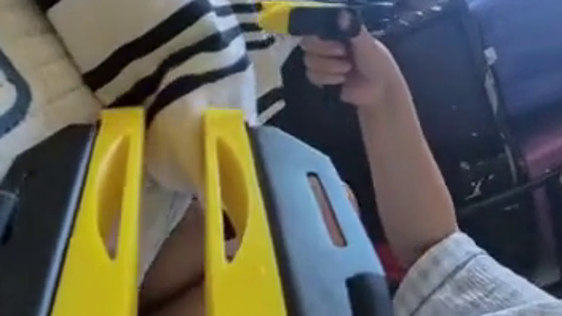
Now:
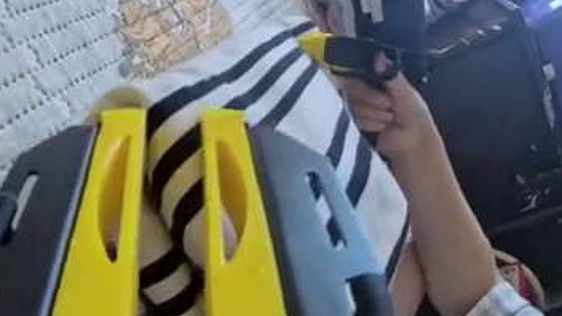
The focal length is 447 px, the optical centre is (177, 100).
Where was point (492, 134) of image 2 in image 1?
[433, 120]
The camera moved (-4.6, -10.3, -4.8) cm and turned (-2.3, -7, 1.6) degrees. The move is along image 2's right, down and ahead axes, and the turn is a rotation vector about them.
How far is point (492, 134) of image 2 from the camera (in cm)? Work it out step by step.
Same point in image 1: (433, 120)
Lens distortion: too large to triangulate
Depth by eye ≈ 103.2 cm
